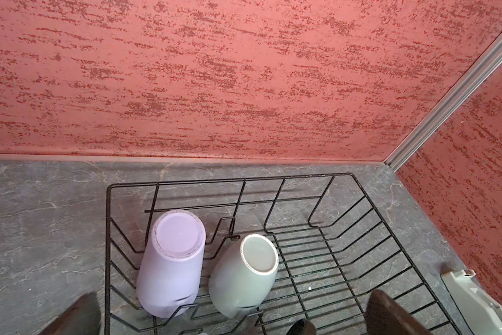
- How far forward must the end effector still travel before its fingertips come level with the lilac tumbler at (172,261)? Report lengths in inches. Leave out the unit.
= 5.4
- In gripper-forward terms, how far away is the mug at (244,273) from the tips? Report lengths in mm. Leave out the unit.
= 167
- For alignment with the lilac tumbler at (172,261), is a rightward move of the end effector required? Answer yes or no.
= no
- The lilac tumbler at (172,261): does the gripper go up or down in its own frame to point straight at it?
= down
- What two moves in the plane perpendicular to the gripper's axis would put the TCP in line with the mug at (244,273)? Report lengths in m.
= 0.015 right, then 0.181 down
